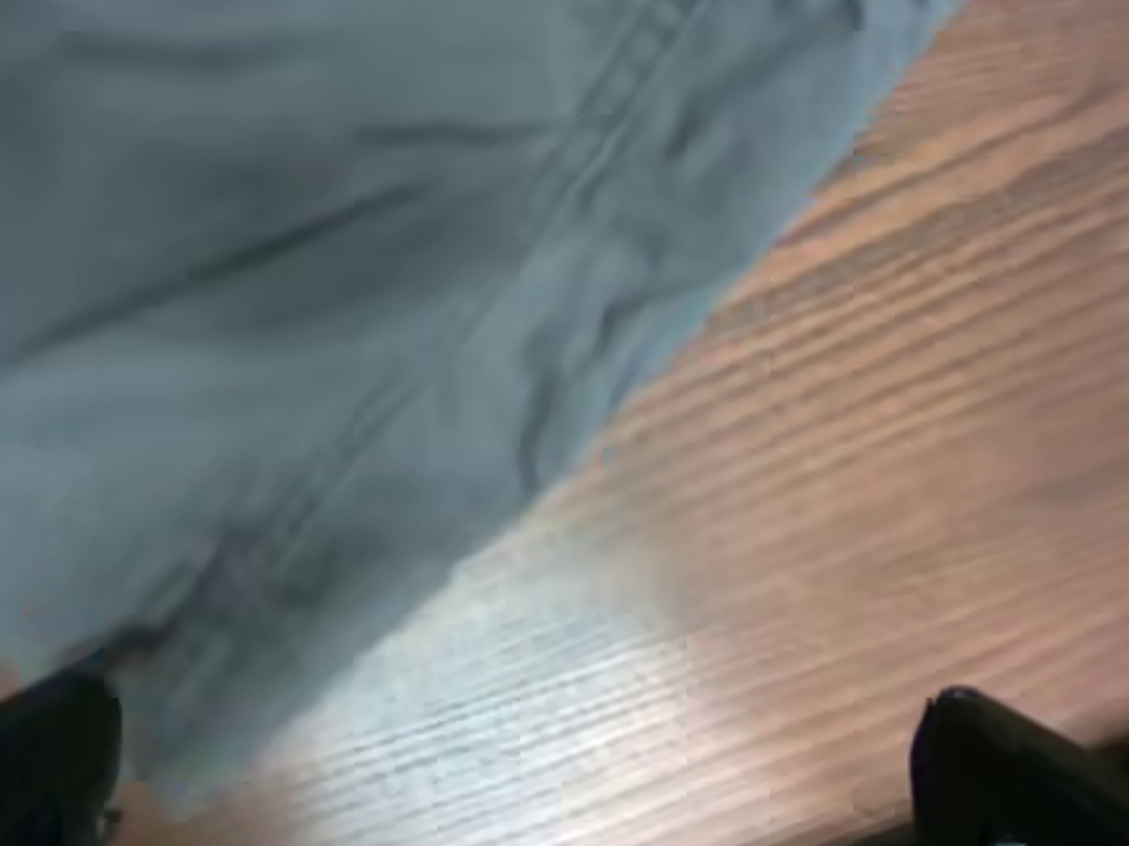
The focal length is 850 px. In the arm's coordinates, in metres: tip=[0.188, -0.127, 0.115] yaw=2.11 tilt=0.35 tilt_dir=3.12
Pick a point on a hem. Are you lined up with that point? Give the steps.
Hem: pixel (425, 482)
Going straight down, the gripper lands at: (426, 471)
Offset right in the picture ≈ 0.000 m
Offset up in the picture ≈ -0.002 m
Picture right, in the arm's axes = (cos(yaw), sin(yaw)) = (cos(2.11), sin(2.11)) = (-0.513, 0.858)
Picture up, in the arm's axes = (-sin(yaw), cos(yaw)) = (-0.858, -0.513)
Move = offset right * picture right + offset up * picture up = 0.000 * (-0.513, 0.858) + (-0.002) * (-0.858, -0.513) = (0.002, 0.001) m
Target = tip + move = (0.188, -0.127) + (0.002, 0.001) = (0.190, -0.126) m
Distance to move = sqrt(0.002^2 + 0.001^2) = 0.002 m
Lined up (within 0.02 m)? 0.002 < 0.02, so yes
